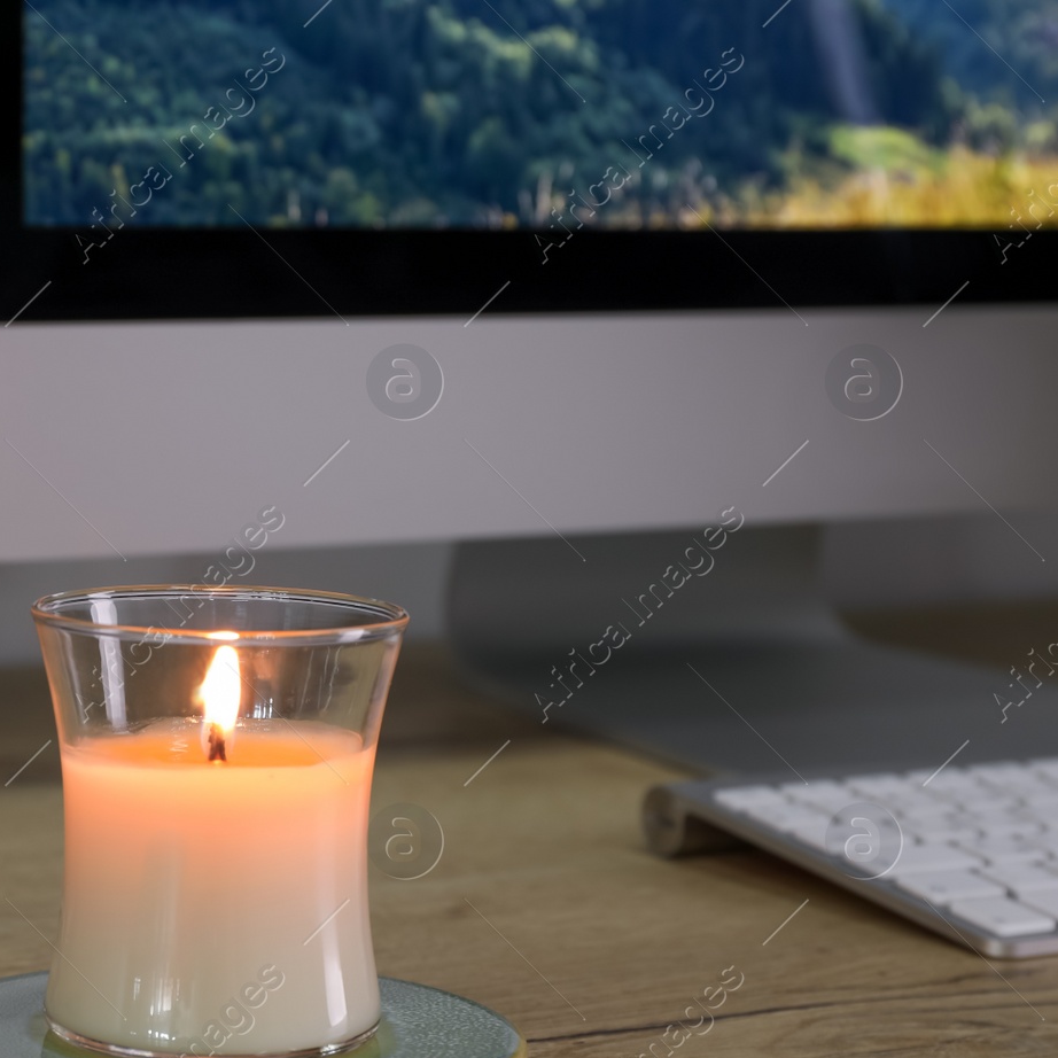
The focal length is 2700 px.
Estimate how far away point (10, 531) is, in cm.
68.9
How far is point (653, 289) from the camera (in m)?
0.75
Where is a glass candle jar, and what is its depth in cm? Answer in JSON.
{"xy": [215, 819], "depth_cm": 48.3}
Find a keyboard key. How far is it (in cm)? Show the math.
Pixel: (1004, 917)
Edge pixels: (949, 905), (1053, 927)
Size in pixels = sqrt((1053 - 949)^2 + (927 - 905)^2) = 106 px
Actual size: about 2.4 cm
Depth = focal length * actual size / size in pixels = 2700 * 2.4 / 106 = 61.1 cm
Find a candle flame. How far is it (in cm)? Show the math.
Pixel: (220, 700)
Edge pixels: (217, 761), (226, 633)
Size in pixels = sqrt((226 - 217)^2 + (761 - 633)^2) = 128 px
Actual size: about 2.3 cm
Depth = focal length * actual size / size in pixels = 2700 * 2.3 / 128 = 48.5 cm
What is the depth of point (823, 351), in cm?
76.9
